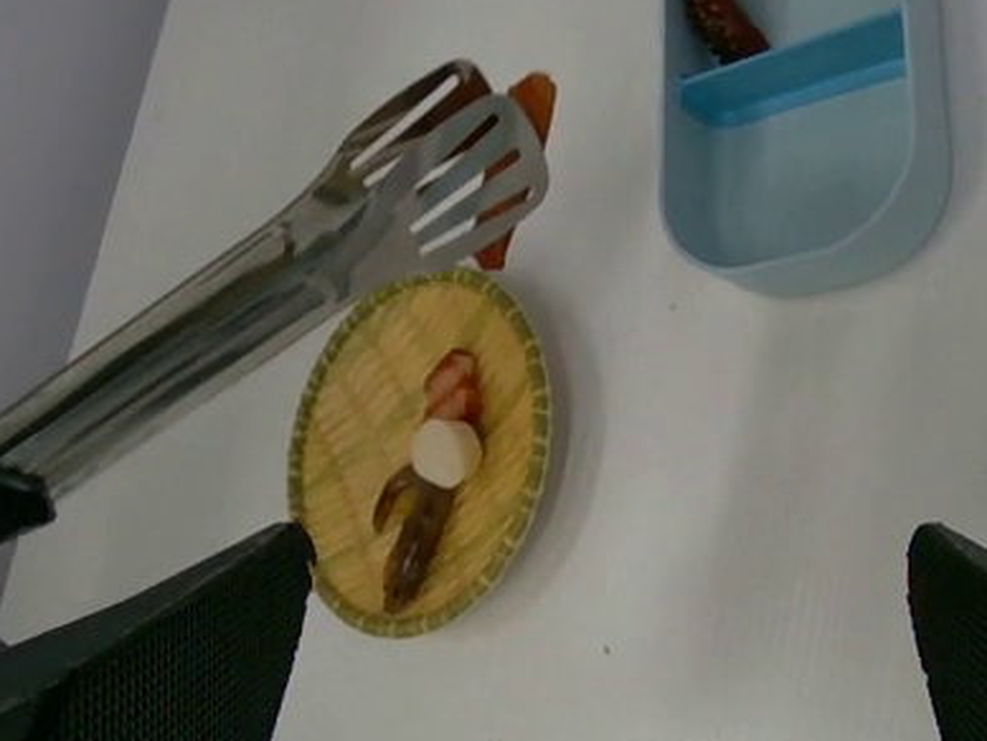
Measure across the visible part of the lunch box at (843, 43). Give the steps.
Real size ≈ 11.0 cm
Edge pixels: (663, 43), (942, 43)
Size in pixels = 942 - 663 = 279 px
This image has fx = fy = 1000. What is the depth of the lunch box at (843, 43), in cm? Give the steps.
Distance = focal length * real size / size in pixels = 1000 * 11.0 / 279 = 39.4 cm
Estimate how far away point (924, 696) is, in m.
0.328
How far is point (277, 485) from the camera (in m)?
0.563
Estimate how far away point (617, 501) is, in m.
0.418
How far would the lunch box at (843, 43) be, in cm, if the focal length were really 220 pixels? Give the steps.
Distance = focal length * real size / size in pixels = 220 * 11.0 / 279 = 8.7 cm
